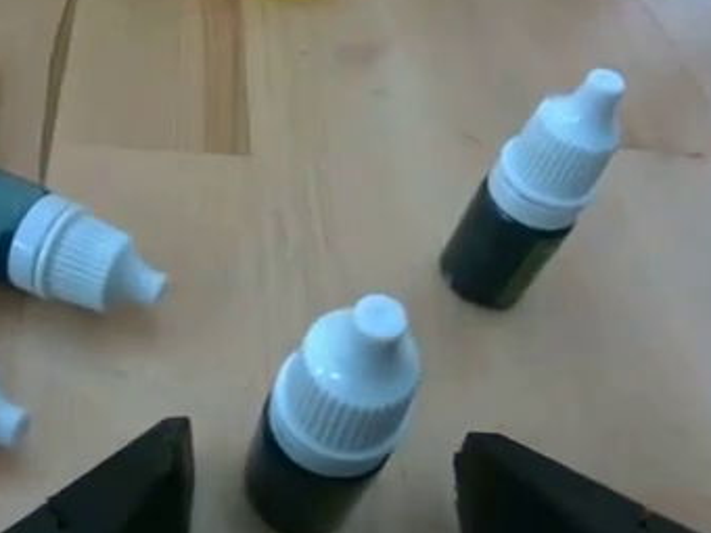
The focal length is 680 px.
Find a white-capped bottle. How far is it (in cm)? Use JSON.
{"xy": [333, 425], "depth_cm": 8.0}
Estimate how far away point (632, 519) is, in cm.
7.4
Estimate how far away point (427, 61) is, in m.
0.18
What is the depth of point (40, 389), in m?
0.12
